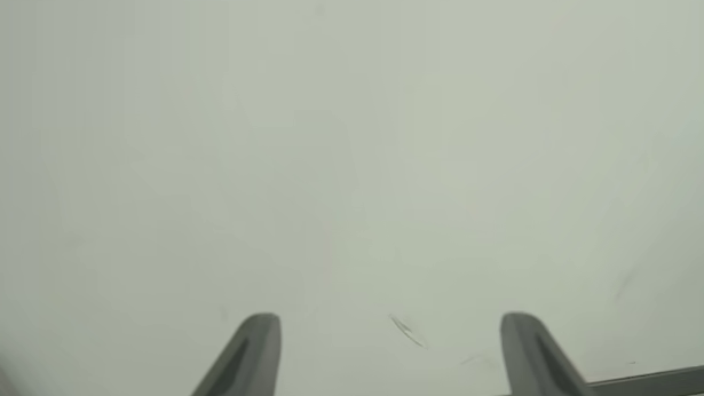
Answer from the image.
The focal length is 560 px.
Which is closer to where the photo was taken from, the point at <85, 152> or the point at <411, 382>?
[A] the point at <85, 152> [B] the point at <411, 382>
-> [A] the point at <85, 152>
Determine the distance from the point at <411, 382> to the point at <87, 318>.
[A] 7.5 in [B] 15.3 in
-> [B] 15.3 in
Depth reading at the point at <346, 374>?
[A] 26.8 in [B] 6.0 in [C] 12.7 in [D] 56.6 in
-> [A] 26.8 in
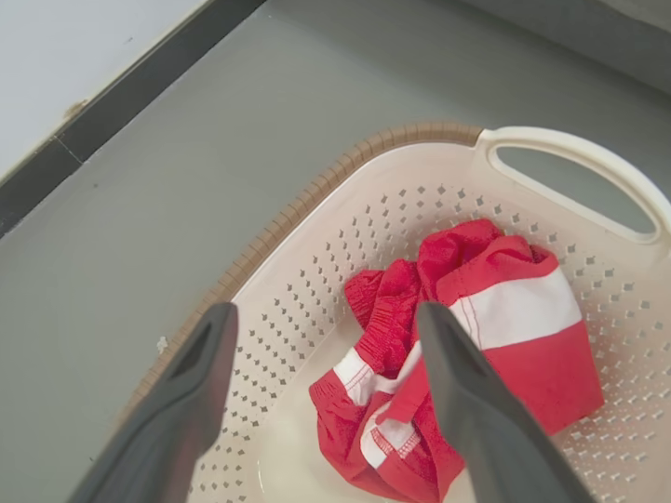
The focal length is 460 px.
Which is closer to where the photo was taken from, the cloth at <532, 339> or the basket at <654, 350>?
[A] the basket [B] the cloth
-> [A] the basket
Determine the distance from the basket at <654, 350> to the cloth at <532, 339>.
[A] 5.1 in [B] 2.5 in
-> [B] 2.5 in
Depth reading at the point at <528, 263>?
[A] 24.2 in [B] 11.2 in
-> [B] 11.2 in
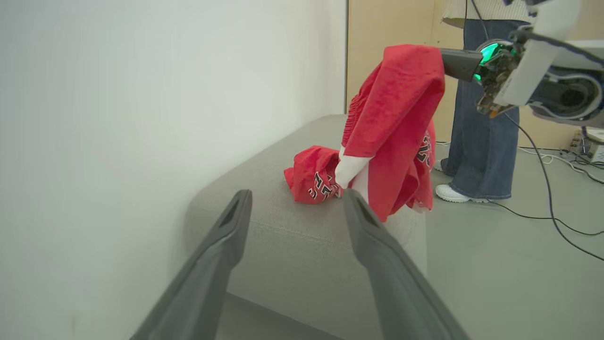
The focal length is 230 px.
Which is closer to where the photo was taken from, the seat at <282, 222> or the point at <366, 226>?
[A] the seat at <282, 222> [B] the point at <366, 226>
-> [B] the point at <366, 226>
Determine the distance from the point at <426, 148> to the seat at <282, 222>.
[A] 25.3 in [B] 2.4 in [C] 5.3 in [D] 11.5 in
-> [D] 11.5 in
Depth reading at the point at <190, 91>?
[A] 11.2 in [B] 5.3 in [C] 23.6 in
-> [C] 23.6 in
